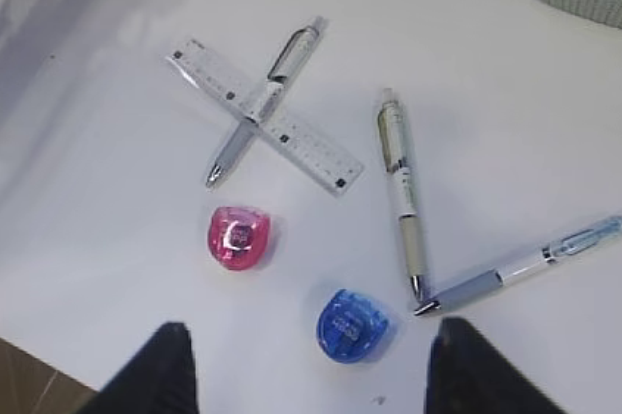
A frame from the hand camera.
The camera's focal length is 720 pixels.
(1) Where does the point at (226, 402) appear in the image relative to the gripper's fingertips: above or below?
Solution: In the image, the point at (226, 402) is below the gripper's fingertips.
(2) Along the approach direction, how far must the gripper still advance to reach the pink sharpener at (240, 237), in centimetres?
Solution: 30.8 centimetres more.
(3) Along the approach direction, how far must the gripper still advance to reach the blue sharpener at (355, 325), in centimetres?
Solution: 25.7 centimetres more.
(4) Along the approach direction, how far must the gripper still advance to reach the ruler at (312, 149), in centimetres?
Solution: 36.0 centimetres more.
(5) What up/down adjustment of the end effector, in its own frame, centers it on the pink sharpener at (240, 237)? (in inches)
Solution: Go 5.7 inches down.
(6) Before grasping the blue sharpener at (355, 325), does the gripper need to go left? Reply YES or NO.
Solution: NO.
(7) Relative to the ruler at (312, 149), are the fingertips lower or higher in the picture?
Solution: In the picture, the fingertips appear lower than the ruler at (312, 149).
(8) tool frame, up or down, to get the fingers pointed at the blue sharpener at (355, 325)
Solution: Move down.
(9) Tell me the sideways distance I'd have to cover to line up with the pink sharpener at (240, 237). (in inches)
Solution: Approximately 1.5 inches to the left.
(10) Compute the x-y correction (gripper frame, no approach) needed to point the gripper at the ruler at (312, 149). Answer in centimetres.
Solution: It's 1.0 centimetres to the right and 10.5 centimetres down.
